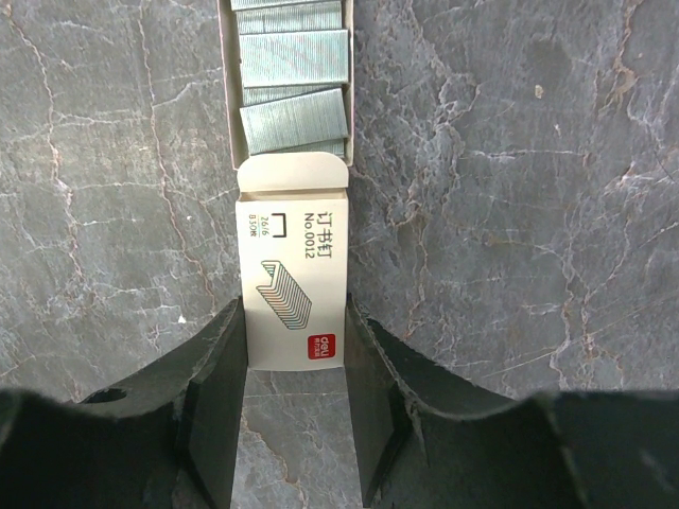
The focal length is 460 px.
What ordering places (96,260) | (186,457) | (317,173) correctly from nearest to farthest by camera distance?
(186,457) < (317,173) < (96,260)

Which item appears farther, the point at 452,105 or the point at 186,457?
the point at 452,105

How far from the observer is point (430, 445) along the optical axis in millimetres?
52

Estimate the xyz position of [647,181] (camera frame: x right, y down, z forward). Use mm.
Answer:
(90, -21, 142)

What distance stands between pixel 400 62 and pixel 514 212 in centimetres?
5.7

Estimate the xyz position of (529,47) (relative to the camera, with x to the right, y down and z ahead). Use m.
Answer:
(0.050, -0.055, 0.126)

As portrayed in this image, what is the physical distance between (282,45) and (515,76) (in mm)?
64

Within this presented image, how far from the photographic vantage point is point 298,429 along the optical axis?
0.17 meters

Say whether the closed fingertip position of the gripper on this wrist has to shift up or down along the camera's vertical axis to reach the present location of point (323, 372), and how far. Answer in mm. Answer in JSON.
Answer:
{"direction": "down", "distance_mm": 25}

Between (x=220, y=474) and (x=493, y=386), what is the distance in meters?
0.11

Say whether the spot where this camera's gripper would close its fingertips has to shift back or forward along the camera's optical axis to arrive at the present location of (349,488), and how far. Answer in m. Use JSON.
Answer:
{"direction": "forward", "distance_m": 0.037}

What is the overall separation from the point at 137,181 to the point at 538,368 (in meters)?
0.15

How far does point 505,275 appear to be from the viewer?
152 millimetres

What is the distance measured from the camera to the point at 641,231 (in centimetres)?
14.9

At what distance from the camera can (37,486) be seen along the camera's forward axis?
33mm

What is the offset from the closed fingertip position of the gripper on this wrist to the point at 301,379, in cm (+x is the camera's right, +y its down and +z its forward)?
(0.1, 2.7, 1.5)

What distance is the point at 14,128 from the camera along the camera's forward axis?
0.12 metres

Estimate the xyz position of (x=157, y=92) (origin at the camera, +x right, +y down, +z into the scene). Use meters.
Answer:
(-0.051, -0.045, 0.124)

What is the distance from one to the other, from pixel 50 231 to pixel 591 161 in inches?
6.52

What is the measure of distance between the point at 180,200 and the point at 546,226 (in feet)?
0.37

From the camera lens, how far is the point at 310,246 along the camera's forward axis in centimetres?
12.6

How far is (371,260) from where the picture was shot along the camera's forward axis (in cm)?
14.7

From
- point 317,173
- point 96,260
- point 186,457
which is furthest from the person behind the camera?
point 96,260

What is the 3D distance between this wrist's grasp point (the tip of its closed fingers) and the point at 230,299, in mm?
22

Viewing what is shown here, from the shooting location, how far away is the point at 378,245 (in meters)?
0.14

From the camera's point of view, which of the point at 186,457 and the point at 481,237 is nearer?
the point at 186,457

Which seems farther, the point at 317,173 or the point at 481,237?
the point at 481,237
